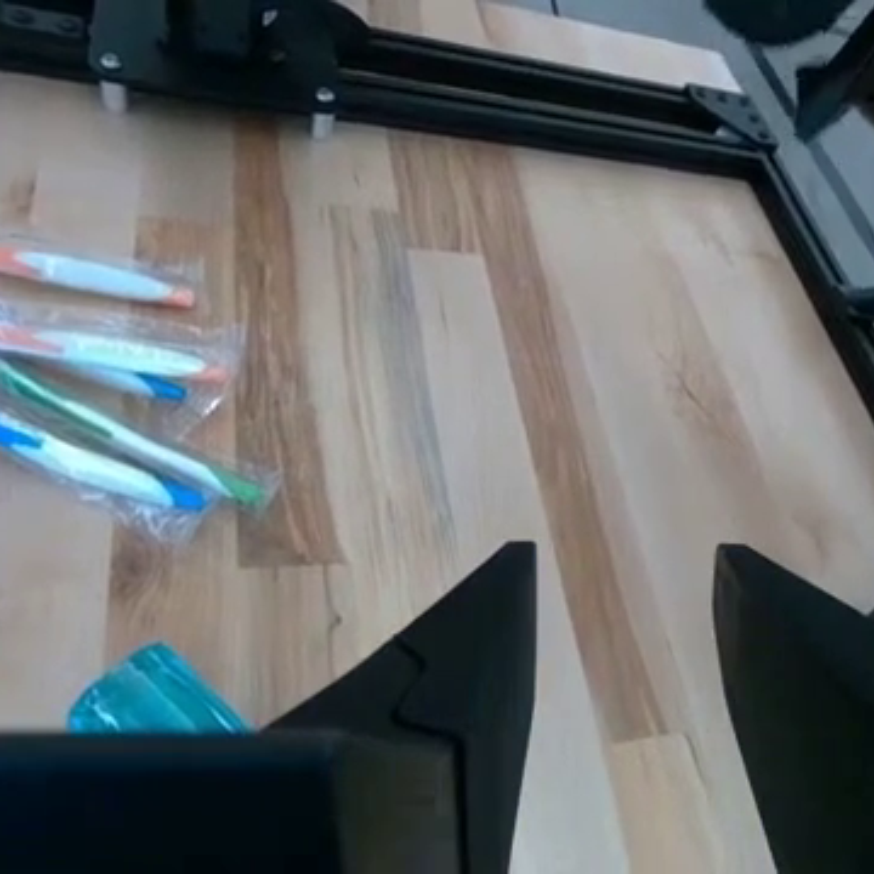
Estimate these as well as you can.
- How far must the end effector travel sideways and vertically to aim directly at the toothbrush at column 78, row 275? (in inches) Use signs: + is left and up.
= (8.6, 0.1)
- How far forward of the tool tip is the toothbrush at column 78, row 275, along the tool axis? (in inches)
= 9.9
